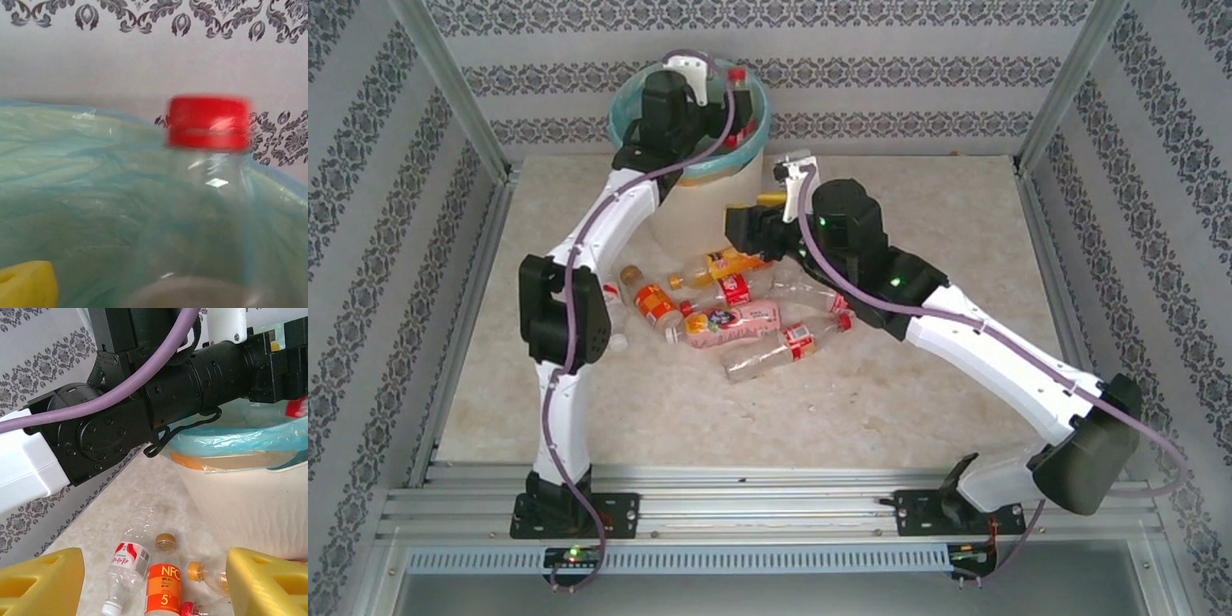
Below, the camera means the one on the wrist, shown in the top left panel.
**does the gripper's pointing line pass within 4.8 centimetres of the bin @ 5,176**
no

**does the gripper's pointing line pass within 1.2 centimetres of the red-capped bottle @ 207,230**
no

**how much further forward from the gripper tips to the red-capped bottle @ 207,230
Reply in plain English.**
Along the gripper's pointing direction, the red-capped bottle @ 207,230 lies ahead of the fingertips by 2 inches.

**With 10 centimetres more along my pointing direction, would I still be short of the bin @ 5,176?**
no

